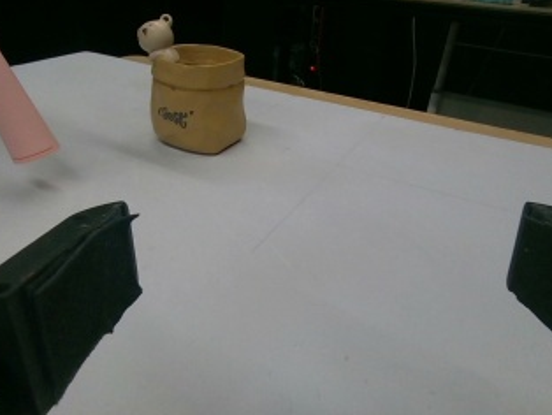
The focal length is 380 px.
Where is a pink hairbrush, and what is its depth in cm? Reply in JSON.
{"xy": [30, 139], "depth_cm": 24.6}
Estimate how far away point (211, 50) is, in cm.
34.8
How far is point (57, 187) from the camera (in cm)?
27.9
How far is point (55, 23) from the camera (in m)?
1.221
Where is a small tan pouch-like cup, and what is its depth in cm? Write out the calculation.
Location: (197, 115)
Endpoints: (152, 99), (241, 99)
Span in pixels = 241 − 152 = 89 px
Actual span ≈ 7.6 cm
Depth = focal length × actual span ÷ span in pixels = 380 × 7.6 ÷ 89 = 32.4 cm
